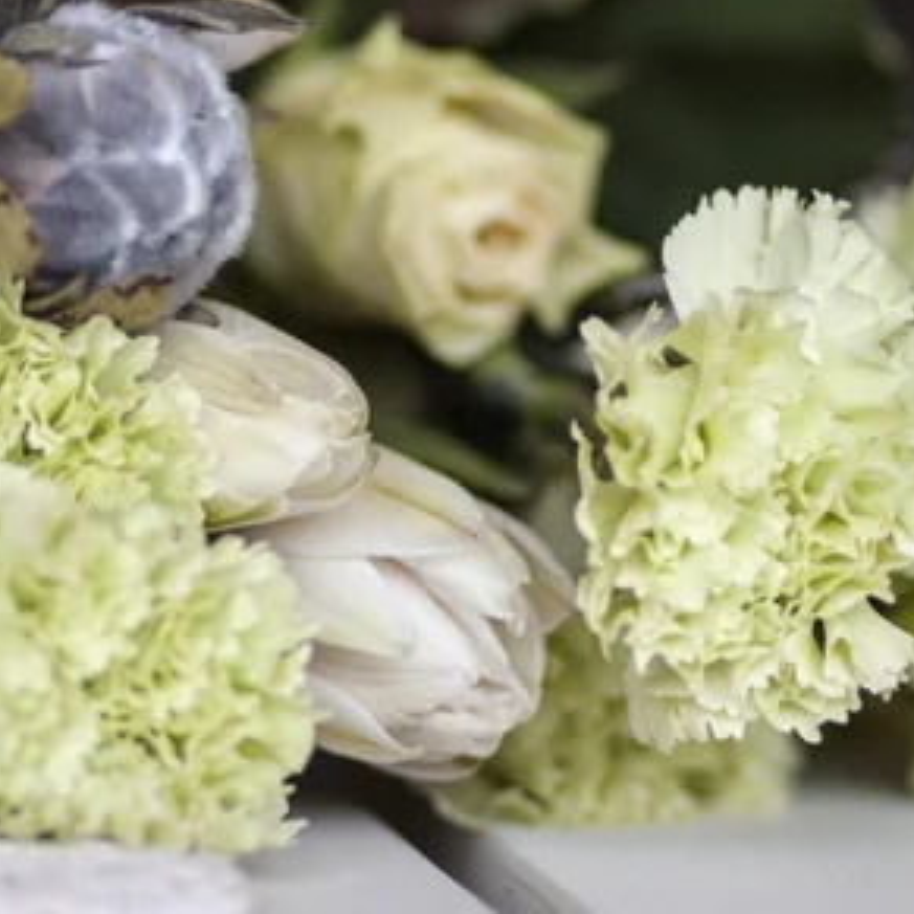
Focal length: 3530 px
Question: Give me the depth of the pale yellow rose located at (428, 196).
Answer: around 48.4 cm

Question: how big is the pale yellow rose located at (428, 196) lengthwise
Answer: around 5.6 cm

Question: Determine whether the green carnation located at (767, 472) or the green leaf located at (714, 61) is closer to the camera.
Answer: the green carnation

